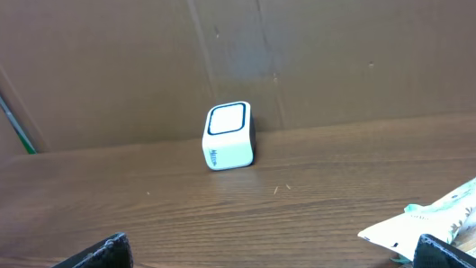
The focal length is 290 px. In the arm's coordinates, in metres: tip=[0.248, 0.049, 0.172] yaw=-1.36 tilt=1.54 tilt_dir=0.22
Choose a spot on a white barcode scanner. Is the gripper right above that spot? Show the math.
White barcode scanner: at (229, 140)
Where the gripper would land: below the picture
Error right in the picture ≈ -0.108 m
Error up in the picture ≈ 0.394 m
Picture right, in the arm's axes = (cos(yaw), sin(yaw)) = (cos(-1.36), sin(-1.36)) = (0.209, -0.978)
Picture up, in the arm's axes = (-sin(yaw), cos(yaw)) = (0.978, 0.209)
Move = error right * picture right + error up * picture up = -0.108 * (0.209, -0.978) + 0.394 * (0.978, 0.209) = (0.363, 0.188) m
New position = tip + move = (0.248, 0.049) + (0.363, 0.188) = (0.611, 0.237) m
Length of the move = sqrt(0.363^2 + 0.188^2) = 0.409 m
Lined up (within 0.02 m)? 0.409 >= 0.02, so no
